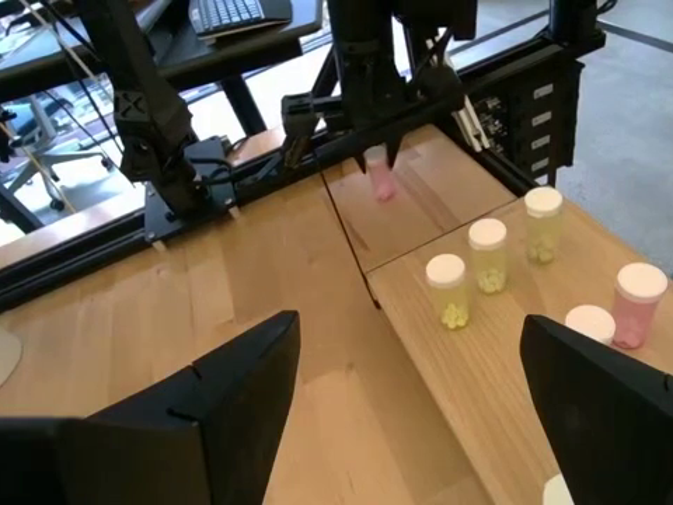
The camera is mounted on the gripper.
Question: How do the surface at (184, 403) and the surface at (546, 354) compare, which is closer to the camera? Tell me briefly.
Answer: I'd say the surface at (184, 403).

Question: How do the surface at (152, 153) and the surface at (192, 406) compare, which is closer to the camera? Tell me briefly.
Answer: I'd say the surface at (192, 406).

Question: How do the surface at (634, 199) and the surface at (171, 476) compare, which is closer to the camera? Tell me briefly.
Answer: I'd say the surface at (171, 476).

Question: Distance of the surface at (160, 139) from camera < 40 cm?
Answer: nope

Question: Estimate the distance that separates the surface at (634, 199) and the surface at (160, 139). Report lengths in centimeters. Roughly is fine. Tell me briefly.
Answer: Around 160 cm, point to point.

